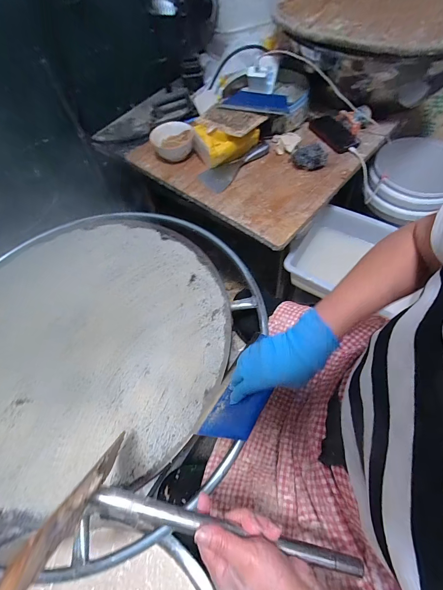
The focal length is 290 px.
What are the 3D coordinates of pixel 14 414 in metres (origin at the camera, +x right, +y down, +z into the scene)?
(-0.350, 0.203, 0.505)

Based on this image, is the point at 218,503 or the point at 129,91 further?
the point at 129,91

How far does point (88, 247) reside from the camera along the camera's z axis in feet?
2.22

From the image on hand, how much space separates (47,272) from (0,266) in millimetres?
132

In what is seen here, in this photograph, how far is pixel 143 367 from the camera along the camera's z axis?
1.709 ft

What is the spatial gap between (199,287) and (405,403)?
0.42 meters

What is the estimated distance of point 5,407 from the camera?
51.3 cm

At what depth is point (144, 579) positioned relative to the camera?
58.6cm

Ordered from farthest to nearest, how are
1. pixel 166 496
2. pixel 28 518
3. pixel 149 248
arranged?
1. pixel 149 248
2. pixel 166 496
3. pixel 28 518

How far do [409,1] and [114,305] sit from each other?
3.373ft

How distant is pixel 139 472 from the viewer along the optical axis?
17.22 inches

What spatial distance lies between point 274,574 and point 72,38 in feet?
4.65

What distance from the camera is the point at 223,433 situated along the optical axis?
0.39m

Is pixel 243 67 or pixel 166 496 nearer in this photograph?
pixel 166 496

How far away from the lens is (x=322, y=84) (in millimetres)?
806

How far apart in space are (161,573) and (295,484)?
0.38 m

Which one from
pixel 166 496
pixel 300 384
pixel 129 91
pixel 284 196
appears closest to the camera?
pixel 300 384

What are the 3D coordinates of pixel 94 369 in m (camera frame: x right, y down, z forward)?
(-0.228, 0.135, 0.531)

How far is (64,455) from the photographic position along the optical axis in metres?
0.46

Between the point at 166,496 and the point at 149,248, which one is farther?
the point at 149,248

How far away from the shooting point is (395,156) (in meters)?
0.98

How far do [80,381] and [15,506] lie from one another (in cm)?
18.6

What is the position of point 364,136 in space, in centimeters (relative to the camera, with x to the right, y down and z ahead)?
(40.4, -44.5, 80.4)
